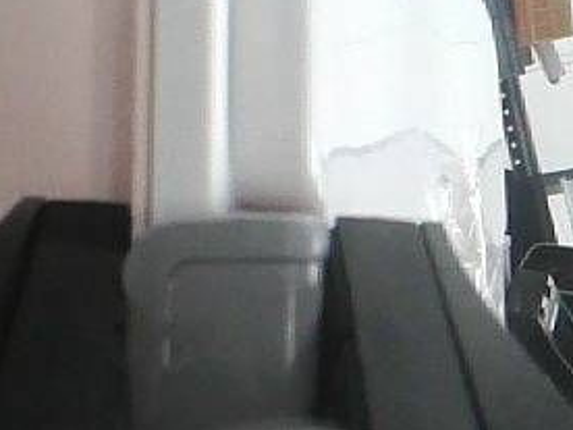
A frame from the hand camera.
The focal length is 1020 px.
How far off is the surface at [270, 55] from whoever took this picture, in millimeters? 112
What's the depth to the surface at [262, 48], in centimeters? 11.2
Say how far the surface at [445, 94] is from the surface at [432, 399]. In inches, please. 5.6
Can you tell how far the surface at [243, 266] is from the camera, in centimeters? 10.3
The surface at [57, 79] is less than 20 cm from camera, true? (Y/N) Y
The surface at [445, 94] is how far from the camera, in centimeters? 22.0
